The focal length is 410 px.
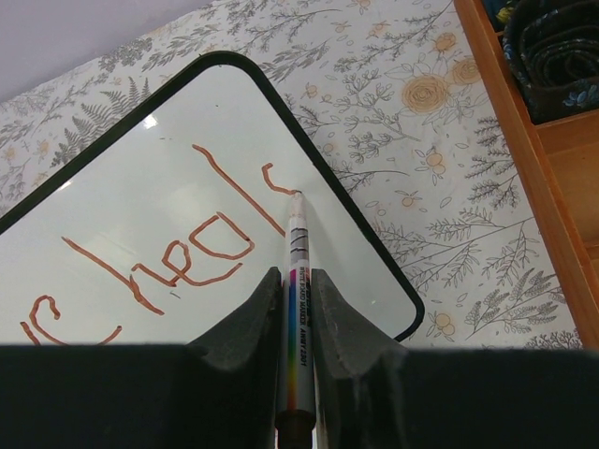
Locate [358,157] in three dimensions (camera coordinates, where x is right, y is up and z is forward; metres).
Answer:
(0.052, 0.059, 0.356)

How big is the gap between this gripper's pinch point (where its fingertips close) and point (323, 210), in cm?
7.2

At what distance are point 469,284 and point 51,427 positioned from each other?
302 millimetres

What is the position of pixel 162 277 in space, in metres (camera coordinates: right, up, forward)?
(-0.072, -0.028, 0.212)

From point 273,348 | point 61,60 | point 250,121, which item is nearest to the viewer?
point 273,348

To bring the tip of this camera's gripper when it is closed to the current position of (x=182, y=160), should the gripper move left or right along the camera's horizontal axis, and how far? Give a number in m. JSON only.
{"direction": "left", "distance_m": 0.054}

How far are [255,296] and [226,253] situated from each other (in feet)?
0.340

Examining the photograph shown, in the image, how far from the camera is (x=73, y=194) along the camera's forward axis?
184mm

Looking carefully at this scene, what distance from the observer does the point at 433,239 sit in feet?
1.026

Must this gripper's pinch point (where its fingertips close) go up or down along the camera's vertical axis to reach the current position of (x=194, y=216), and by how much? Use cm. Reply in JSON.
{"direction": "up", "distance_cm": 2.4}

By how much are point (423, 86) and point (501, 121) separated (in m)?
0.075

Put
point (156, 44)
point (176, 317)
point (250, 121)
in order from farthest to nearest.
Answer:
1. point (156, 44)
2. point (176, 317)
3. point (250, 121)

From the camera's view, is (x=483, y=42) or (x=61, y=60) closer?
(x=483, y=42)

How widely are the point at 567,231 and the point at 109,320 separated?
0.883 ft

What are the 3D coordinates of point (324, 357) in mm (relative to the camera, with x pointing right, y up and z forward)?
(5, -26, 79)

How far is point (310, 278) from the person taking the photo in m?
0.150

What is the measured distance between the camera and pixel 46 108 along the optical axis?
1.719 feet

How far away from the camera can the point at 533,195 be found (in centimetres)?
28.5

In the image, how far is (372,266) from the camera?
23.8 centimetres

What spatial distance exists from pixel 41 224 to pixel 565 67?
34.5 centimetres

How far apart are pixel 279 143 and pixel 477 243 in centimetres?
18.7

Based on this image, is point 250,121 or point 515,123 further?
point 515,123

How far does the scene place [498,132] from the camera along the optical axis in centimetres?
32.4

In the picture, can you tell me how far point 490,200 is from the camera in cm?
30.8

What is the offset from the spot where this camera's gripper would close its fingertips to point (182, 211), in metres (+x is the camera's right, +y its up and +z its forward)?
(-0.057, 0.026, 0.049)

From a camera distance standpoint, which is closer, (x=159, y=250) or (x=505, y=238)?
(x=159, y=250)

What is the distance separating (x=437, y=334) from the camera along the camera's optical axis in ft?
0.953
